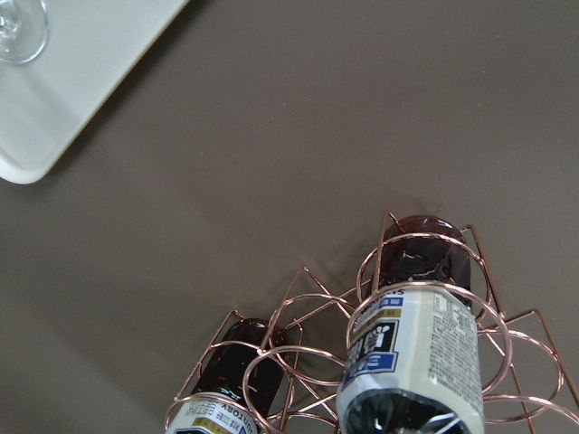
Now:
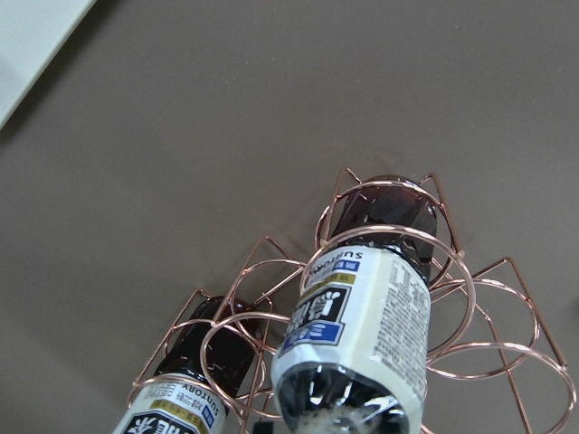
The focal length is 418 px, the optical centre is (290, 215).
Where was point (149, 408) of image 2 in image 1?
[192, 425]
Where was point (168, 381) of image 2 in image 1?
[208, 399]
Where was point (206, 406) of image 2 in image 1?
[243, 427]
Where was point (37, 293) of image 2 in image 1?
[81, 309]
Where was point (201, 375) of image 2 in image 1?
[238, 397]
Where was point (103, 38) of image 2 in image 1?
[152, 79]
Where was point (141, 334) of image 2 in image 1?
[176, 351]
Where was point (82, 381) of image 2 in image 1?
[119, 393]
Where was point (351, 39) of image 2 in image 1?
[383, 81]
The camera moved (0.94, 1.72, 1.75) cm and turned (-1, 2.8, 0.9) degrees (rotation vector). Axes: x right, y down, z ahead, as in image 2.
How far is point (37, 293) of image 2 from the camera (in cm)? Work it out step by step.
Same point in image 1: (81, 309)
Lens distortion: small
Without the rotation = (81, 309) rotated by (1, -2.8, -0.9) degrees = (57, 307)
Shift in x = 57 − 37 = 20 px
Pixels from centre = 57 − 290 = -233 px
Depth = (focal length × move right − pixels from centre × move ahead) / shift = (418 × 0.94 − (-233) × 1.75) / 20 = (392.92 − (-407.75)) / 20 = 800.67 / 20 = 40.0 cm
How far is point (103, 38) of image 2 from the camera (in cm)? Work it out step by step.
Same point in image 1: (152, 79)
Lens distortion: small
Without the rotation = (152, 79) rotated by (1, -2.8, -0.9) degrees = (126, 71)
Shift in y = 71 − 38 = 33 px
Pixels from centre = 71 − 215 = -144 px
Depth = (focal length × move down − pixels from centre × move ahead) / shift = (418 × 1.72 − (-144) × 1.75) / 33 = (718.96 − (-252)) / 33 = 970.96 / 33 = 29.4 cm
